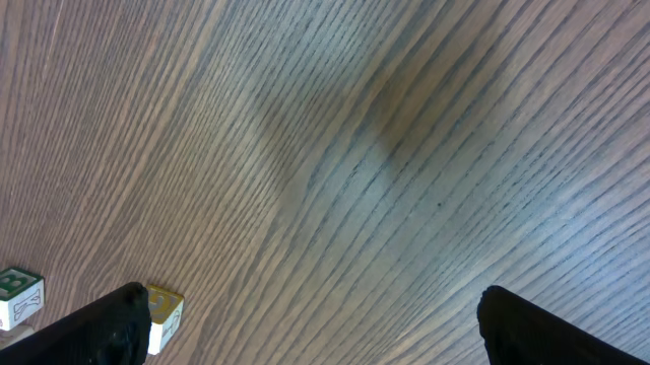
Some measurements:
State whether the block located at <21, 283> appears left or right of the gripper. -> left
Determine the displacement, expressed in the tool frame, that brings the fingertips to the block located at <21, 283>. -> left: 238 mm, down: 109 mm, forward: 127 mm
